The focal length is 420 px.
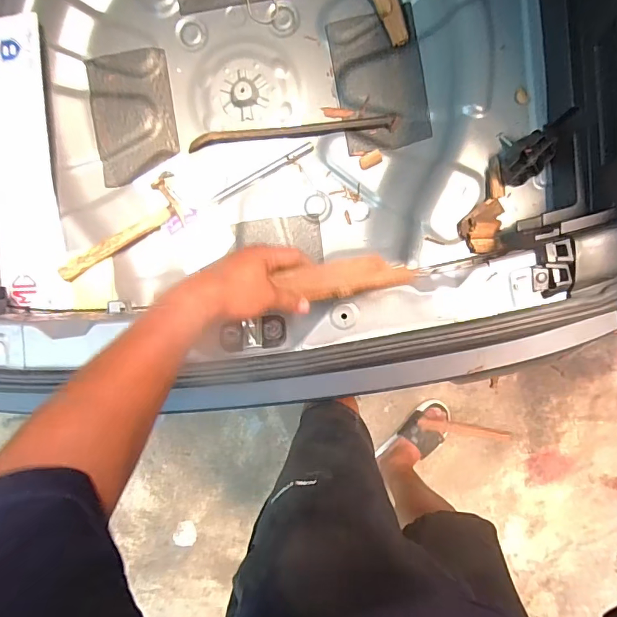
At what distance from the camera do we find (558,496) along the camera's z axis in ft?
3.943

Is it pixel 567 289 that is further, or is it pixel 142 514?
pixel 142 514

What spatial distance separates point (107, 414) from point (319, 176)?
22.53 inches

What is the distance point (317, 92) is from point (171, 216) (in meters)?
0.340

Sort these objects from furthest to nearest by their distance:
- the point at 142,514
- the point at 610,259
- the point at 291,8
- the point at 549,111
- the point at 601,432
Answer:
the point at 142,514 > the point at 601,432 > the point at 291,8 > the point at 549,111 > the point at 610,259

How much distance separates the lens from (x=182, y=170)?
758mm

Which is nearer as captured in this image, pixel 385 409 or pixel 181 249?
pixel 181 249

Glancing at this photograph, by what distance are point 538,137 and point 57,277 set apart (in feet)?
2.549

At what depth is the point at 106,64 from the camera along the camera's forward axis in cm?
73.3

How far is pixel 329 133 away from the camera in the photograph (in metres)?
0.742

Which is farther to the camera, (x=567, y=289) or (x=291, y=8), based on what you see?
(x=291, y=8)

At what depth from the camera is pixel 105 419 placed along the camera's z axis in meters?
0.314

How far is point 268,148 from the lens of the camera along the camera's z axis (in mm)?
756

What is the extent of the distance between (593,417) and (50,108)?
4.777 ft

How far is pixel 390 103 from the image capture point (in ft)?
2.394

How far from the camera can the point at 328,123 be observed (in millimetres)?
742

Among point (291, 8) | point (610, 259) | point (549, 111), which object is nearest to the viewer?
point (610, 259)

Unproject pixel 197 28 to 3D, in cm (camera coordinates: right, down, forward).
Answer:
(-19.5, -49.0, 73.7)

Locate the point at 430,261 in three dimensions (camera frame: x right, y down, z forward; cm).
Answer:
(19.9, -7.7, 69.0)

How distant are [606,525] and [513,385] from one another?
1.570 ft

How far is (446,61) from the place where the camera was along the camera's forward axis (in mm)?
680

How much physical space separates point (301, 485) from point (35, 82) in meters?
0.742

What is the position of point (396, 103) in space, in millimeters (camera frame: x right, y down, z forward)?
(152, -355, 729)
